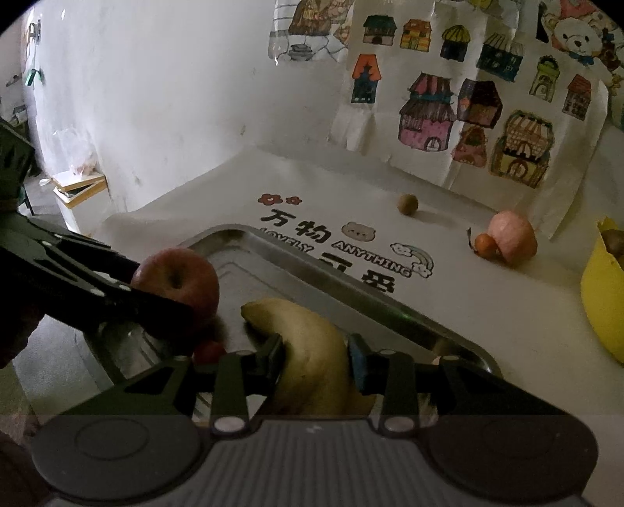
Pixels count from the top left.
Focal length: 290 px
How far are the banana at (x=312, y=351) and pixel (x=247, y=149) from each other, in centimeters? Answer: Best guess: 48.5 cm.
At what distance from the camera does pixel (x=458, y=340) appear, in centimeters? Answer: Roughly 20.6 cm.
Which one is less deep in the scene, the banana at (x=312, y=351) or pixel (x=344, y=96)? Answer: The banana at (x=312, y=351) is the nearer one.
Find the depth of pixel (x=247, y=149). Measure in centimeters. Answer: About 50.7 cm from the camera.
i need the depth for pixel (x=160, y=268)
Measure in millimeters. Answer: It's about 175 mm away.
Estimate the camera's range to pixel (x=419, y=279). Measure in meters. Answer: Roughly 0.278 m.
